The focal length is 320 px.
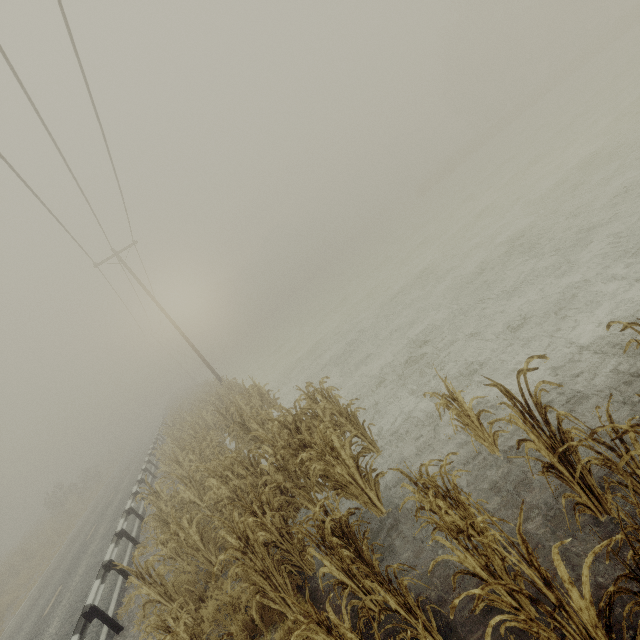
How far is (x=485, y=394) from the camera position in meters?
5.92

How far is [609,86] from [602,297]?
2737 centimetres

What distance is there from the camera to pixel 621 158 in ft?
34.2

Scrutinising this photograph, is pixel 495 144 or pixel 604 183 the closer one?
pixel 604 183

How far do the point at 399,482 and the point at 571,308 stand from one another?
469 cm

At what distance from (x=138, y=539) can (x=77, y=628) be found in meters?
5.26

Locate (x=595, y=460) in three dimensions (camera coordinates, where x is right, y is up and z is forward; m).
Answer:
(2.34, -1.19, 2.72)

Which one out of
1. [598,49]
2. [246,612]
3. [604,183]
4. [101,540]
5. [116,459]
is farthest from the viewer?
[116,459]

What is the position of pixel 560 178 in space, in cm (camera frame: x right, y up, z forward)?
(982, 578, 1306)

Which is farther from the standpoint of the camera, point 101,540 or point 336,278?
point 336,278

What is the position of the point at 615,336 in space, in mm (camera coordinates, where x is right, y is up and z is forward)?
(4614, -258, 4996)

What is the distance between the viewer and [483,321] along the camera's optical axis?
8.08 metres

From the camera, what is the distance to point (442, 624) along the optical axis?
11.3 feet

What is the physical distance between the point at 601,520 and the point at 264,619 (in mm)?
4640

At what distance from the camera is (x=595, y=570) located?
117 inches

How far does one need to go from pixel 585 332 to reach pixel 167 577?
1078 cm

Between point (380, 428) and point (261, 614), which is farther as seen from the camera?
point (380, 428)

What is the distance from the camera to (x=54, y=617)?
1062 cm

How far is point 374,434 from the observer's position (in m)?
7.34

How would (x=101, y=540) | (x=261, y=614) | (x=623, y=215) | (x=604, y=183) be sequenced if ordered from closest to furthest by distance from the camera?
1. (x=261, y=614)
2. (x=623, y=215)
3. (x=604, y=183)
4. (x=101, y=540)
